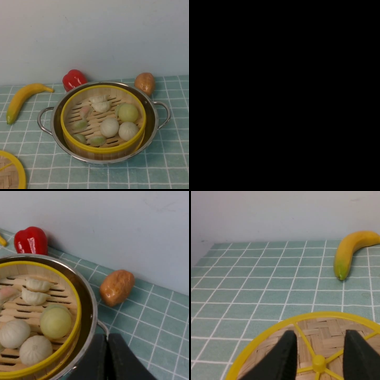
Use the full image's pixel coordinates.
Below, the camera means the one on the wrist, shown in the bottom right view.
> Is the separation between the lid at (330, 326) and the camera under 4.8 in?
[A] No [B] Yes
[A]
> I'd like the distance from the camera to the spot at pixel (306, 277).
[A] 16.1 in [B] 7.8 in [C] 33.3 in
[A]
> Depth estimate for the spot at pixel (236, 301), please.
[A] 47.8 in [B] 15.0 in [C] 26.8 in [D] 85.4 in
[B]
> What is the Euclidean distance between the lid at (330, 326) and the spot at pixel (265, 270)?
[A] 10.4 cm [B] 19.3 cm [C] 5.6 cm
[B]
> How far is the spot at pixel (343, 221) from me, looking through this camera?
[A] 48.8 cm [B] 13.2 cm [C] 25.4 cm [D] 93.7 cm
[A]
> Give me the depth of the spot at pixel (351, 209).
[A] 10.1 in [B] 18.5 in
[B]
